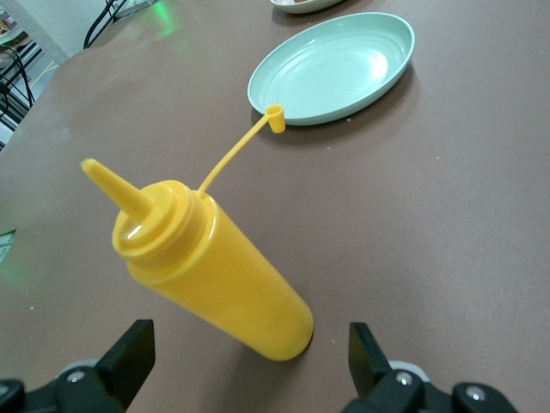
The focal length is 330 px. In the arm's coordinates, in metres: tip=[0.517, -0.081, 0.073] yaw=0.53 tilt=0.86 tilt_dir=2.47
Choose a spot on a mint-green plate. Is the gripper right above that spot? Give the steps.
Mint-green plate: pixel (340, 64)
Spot straight below the gripper: (306, 364)
Error right in the picture ~ 0.071 m
Error up in the picture ~ 0.333 m
Picture right, in the arm's axes = (cos(yaw), sin(yaw)) = (cos(0.53), sin(0.53)) = (0.863, 0.506)
Picture up, in the arm's axes = (-sin(yaw), cos(yaw)) = (-0.506, 0.863)
Move = error right * picture right + error up * picture up = 0.071 * (0.863, 0.506) + 0.333 * (-0.506, 0.863) = (-0.107, 0.323) m
Target = tip + move = (0.517, -0.081) + (-0.107, 0.323) = (0.410, 0.242) m
Distance to move = sqrt((-0.107)**2 + 0.323**2) = 0.340 m
Lined up (within 0.02 m)? 0.340 >= 0.02, so no
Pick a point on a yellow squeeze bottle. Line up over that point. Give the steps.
Yellow squeeze bottle: pixel (180, 245)
Spot straight below the gripper: (306, 364)
Error right in the picture ~ -0.001 m
Error up in the picture ~ 0.012 m
Picture right, in the arm's axes = (cos(yaw), sin(yaw)) = (cos(0.53), sin(0.53)) = (0.863, 0.506)
Picture up, in the arm's axes = (-sin(yaw), cos(yaw)) = (-0.506, 0.863)
Move = error right * picture right + error up * picture up = -0.001 * (0.863, 0.506) + 0.012 * (-0.506, 0.863) = (-0.007, 0.010) m
Target = tip + move = (0.517, -0.081) + (-0.007, 0.010) = (0.510, -0.071) m
Distance to move = sqrt((-0.007)**2 + 0.010**2) = 0.012 m
Lined up already (within 0.02 m)? 0.012 < 0.02, so yes
